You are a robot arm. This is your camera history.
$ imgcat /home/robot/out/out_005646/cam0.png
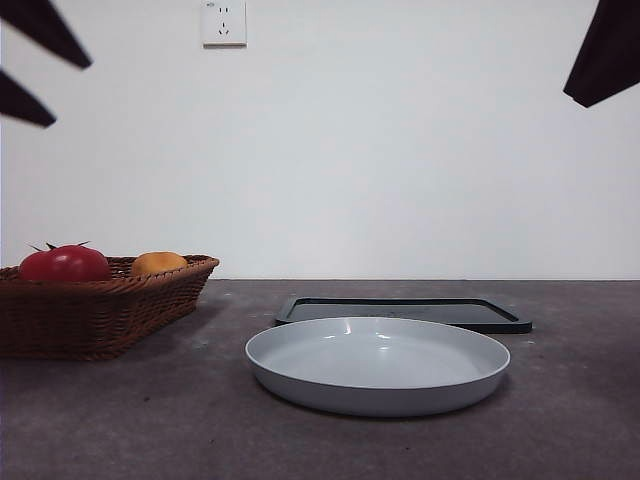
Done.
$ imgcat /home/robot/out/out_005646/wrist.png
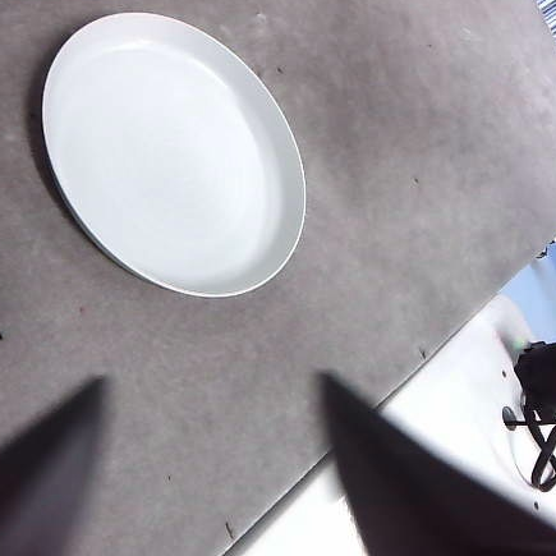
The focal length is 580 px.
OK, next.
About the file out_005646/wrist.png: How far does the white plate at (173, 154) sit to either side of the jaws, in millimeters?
left 27
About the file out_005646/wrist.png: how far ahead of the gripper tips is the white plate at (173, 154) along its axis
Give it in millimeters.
258
